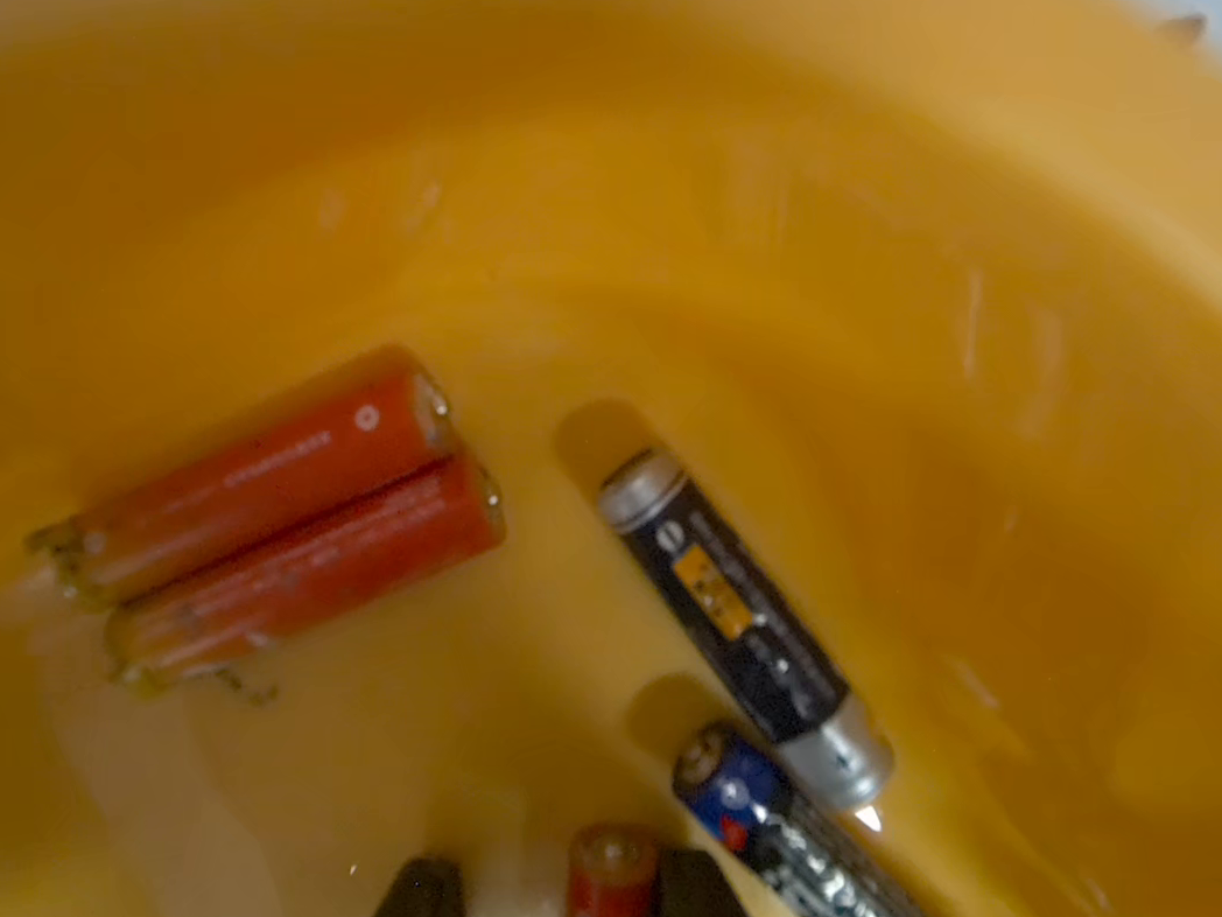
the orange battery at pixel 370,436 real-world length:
4 cm
